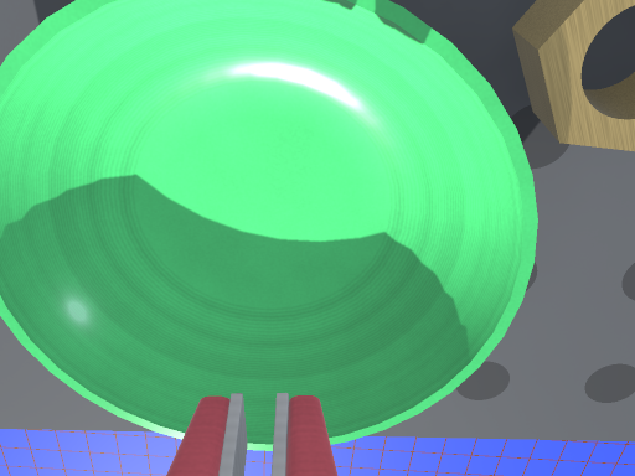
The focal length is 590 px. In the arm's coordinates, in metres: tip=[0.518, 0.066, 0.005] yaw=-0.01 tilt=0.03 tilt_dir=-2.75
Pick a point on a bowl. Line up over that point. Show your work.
Bowl: at (258, 210)
Spot straight below the gripper: (282, 245)
Error right in the picture ≈ -0.007 m
Error up in the picture ≈ 0.011 m
Picture right, in the arm's axes = (cos(yaw), sin(yaw)) = (cos(-0.01), sin(-0.01)) = (1.000, -0.010)
Picture up, in the arm's axes = (-sin(yaw), cos(yaw)) = (0.010, 1.000)
Move = error right × picture right + error up × picture up = -0.007 × (1.000, -0.010) + 0.011 × (0.010, 1.000) = (-0.007, 0.011) m
New position = tip + move = (0.518, 0.066) + (-0.007, 0.011) = (0.511, 0.077) m
Distance to move = √((-0.007)² + 0.011²) = 0.013 m
Lined up before the move (within 0.02 m)? 0.013 < 0.02, so yes
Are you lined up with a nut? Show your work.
Nut: at (557, 73)
Spot straight below the gripper: (282, 245)
Error right in the picture ≈ 0.060 m
Error up in the picture ≈ 0.054 m
Picture right, in the arm's axes = (cos(yaw), sin(yaw)) = (cos(-0.01), sin(-0.01)) = (1.000, -0.010)
Picture up, in the arm's axes = (-sin(yaw), cos(yaw)) = (0.010, 1.000)
Move = error right × picture right + error up × picture up = 0.060 × (1.000, -0.010) + 0.054 × (0.010, 1.000) = (0.061, 0.053) m
New position = tip + move = (0.518, 0.066) + (0.061, 0.053) = (0.579, 0.119) m
Distance to move = √(0.061² + 0.053²) = 0.081 m
Lined up (within 0.02 m)? 0.081 ≥ 0.02, so no
